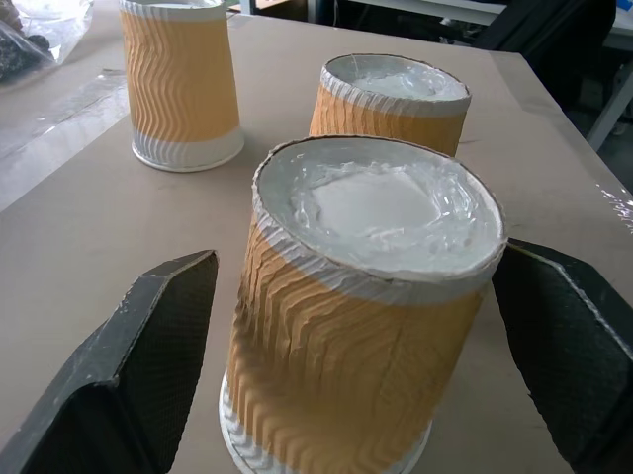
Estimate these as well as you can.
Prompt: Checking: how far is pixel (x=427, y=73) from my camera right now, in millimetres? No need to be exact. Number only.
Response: 144

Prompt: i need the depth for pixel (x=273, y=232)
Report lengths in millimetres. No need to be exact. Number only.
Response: 71

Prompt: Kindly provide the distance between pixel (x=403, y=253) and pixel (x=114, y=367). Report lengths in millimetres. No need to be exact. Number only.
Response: 51

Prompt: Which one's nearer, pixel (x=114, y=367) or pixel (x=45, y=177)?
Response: pixel (x=114, y=367)

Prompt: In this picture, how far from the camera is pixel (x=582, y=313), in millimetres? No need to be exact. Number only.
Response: 65

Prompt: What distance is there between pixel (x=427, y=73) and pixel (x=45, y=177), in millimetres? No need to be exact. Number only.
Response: 199

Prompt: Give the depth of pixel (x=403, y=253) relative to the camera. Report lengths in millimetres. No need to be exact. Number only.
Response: 72

